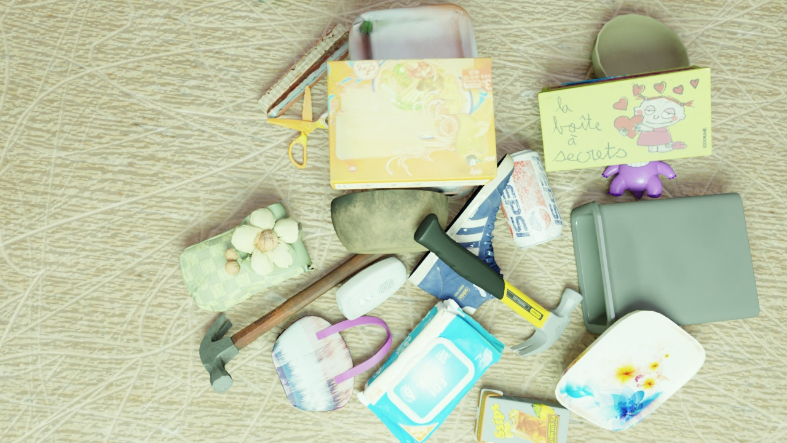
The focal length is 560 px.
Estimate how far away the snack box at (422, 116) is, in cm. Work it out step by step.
Endpoints: (328, 123), (494, 123)
True size: about 20.2 cm
Size in pixels = 494 - 328 = 166 px
Depth = focal length * true size / size in pixels = 560 * 20.2 / 166 = 68.1 cm
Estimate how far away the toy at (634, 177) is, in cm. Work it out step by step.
Endpoints: (602, 175), (675, 173)
True size: about 11.3 cm
Size in pixels = sqrt((675 - 602)^2 + (175 - 173)^2) = 73 px
Depth = focal length * true size / size in pixels = 560 * 11.3 / 73 = 86.7 cm
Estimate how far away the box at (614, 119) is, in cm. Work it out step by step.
Endpoints: (541, 127), (711, 110)
True size: about 24.5 cm
Size in pixels = sqrt((711 - 541)^2 + (127 - 110)^2) = 171 px
Depth = focal length * true size / size in pixels = 560 * 24.5 / 171 = 80.2 cm
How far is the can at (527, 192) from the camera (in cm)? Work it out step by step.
Endpoints: (510, 154), (540, 243)
True size: about 14.1 cm
Size in pixels = sqrt((540 - 510)^2 + (243 - 154)^2) = 94 px
Depth = focal length * true size / size in pixels = 560 * 14.1 / 94 = 84.0 cm
